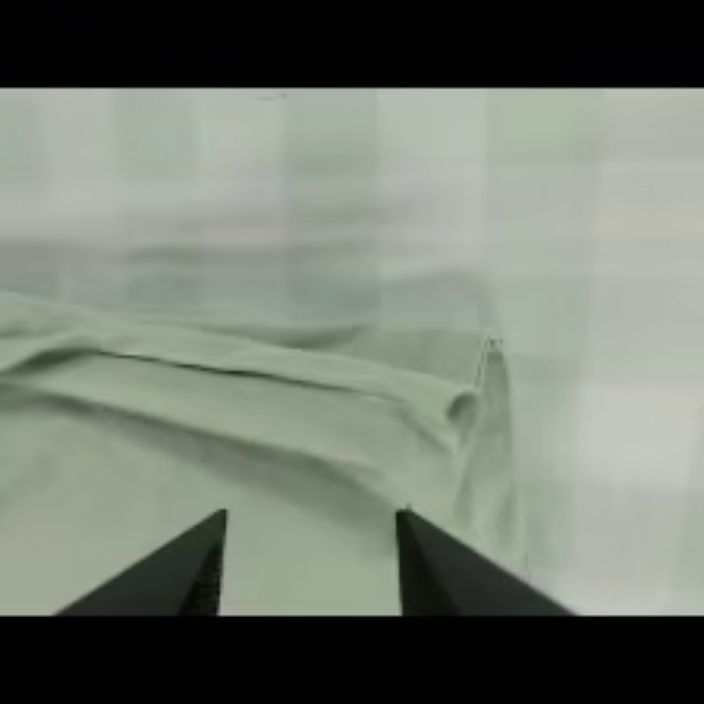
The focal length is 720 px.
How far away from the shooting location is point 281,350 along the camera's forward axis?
317mm

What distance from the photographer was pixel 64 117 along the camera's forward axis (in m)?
0.32

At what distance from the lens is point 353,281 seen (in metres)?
0.30

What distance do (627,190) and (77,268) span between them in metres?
0.24

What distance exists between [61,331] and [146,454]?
7.3 centimetres

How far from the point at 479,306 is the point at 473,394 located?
0.04 meters

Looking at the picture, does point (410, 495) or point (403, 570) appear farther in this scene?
point (410, 495)

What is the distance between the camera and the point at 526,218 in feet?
0.87

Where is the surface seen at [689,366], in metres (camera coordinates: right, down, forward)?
(0.139, -0.009, 0.263)

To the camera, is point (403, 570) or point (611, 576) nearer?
point (403, 570)

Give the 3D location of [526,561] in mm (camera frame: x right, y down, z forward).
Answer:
(94, 73, 308)

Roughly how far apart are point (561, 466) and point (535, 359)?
4.6 centimetres

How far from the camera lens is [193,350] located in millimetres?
333

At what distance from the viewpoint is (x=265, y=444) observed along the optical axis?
0.34 m

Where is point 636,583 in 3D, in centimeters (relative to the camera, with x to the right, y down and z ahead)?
(13.4, 7.8, 29.3)

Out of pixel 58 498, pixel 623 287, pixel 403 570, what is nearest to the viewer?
pixel 403 570

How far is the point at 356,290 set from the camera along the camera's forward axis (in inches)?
11.69

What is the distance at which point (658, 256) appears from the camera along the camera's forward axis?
255 millimetres

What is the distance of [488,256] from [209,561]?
16.9 cm

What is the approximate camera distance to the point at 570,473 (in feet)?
0.95

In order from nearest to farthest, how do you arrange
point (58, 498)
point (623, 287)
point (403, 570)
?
point (403, 570) < point (623, 287) < point (58, 498)

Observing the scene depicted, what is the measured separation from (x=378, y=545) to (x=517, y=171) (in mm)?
171
